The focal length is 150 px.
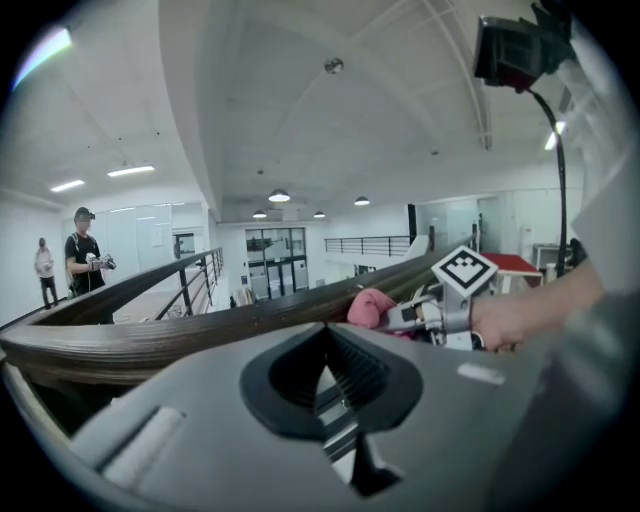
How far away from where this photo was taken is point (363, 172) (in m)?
5.143

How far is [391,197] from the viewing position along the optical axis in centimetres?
521.6

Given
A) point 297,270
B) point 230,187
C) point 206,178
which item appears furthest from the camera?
point 297,270

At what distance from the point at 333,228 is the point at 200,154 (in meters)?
7.602

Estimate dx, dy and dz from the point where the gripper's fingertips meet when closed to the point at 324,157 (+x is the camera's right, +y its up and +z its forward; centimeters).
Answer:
(10.4, 278.7, 404.1)

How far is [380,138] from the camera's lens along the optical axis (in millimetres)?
3233

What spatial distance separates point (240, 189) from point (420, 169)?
21.603 ft

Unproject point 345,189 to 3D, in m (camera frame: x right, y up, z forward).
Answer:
(1.162, 2.753, 6.774)

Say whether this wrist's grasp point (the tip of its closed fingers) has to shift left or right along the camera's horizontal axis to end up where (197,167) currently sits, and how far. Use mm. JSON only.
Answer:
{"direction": "left", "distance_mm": 1569}

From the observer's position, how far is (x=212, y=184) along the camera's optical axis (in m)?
2.258

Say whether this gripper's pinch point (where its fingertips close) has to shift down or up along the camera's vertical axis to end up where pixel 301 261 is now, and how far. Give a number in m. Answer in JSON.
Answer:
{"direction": "down", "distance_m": 0.740}

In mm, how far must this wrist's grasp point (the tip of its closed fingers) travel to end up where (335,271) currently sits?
9684

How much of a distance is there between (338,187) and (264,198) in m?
3.393

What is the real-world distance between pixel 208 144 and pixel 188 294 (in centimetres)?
175.5

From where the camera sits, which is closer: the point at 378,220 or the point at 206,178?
the point at 206,178

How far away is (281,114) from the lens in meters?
2.341

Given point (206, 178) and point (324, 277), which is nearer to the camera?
point (206, 178)

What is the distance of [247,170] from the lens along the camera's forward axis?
13.630 feet

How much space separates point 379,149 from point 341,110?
6.184ft

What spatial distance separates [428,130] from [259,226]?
7.262 metres

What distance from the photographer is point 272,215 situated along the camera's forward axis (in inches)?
274.02

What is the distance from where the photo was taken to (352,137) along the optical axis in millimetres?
3272

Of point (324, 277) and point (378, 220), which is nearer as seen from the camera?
point (378, 220)

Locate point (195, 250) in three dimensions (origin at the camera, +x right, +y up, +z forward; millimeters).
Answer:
(-5307, -115, 5303)

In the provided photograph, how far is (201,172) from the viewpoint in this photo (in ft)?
5.238

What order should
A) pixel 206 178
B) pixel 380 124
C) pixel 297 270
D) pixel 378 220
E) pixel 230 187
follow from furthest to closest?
pixel 297 270
pixel 378 220
pixel 230 187
pixel 380 124
pixel 206 178

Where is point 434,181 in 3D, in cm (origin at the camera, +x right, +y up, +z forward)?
(357.0, 208.7, 384.3)
